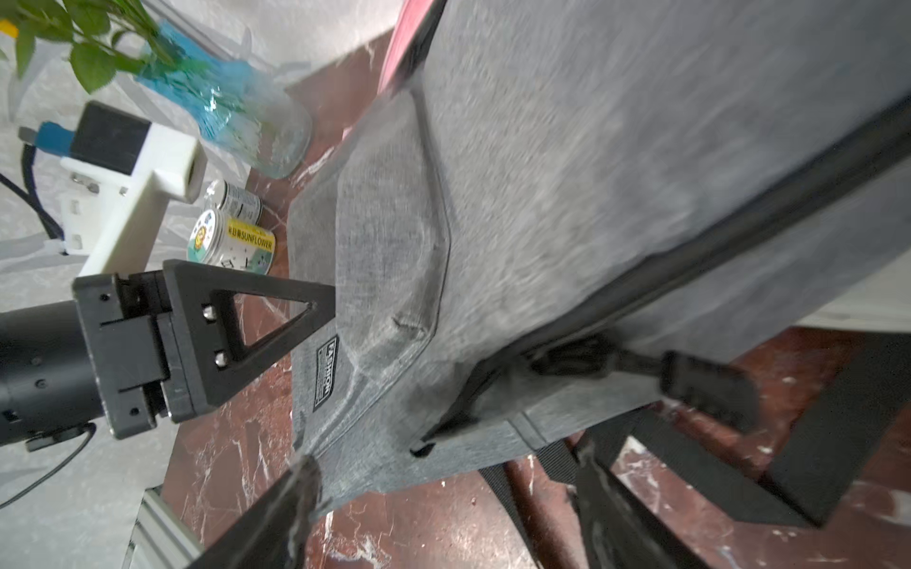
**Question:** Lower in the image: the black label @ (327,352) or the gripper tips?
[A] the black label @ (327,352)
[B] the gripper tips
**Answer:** [B] the gripper tips

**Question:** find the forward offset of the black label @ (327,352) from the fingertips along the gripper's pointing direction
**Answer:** 4 inches.

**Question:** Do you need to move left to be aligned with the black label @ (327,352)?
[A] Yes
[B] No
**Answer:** [A] Yes

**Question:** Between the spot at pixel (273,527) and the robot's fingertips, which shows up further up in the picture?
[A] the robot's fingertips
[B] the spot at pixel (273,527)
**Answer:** [A] the robot's fingertips

